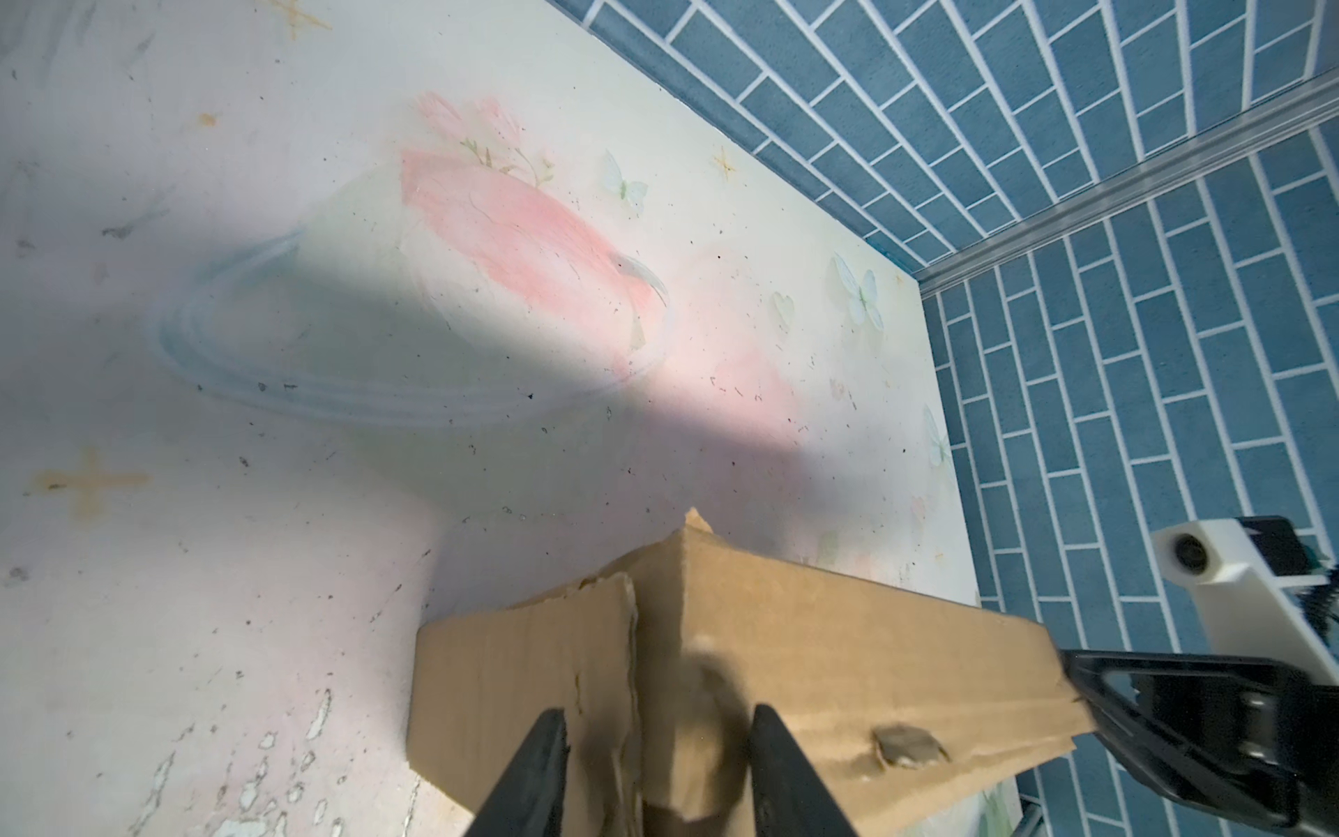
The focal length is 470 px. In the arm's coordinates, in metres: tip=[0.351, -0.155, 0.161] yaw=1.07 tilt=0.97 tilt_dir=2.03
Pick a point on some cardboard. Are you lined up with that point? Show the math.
Cardboard: at (862, 658)
Where the gripper would land if it went straight down: (646, 730)
Offset right in the image: about 0.070 m
Offset up in the image: about 0.008 m
Image right, in the arm's axes = (cos(yaw), sin(yaw)) = (cos(1.07), sin(1.07)) = (0.480, 0.877)
Image up, in the arm's axes = (-sin(yaw), cos(yaw)) = (-0.877, 0.480)
Move = offset right * image right + offset up * image up = 0.070 * (0.480, 0.877) + 0.008 * (-0.877, 0.480) = (0.027, 0.065) m
New position = tip + move = (0.351, -0.155) + (0.027, 0.065) = (0.378, -0.090) m
Distance to move = sqrt(0.027^2 + 0.065^2) = 0.070 m
Lined up (within 0.02 m)? 0.070 >= 0.02, so no
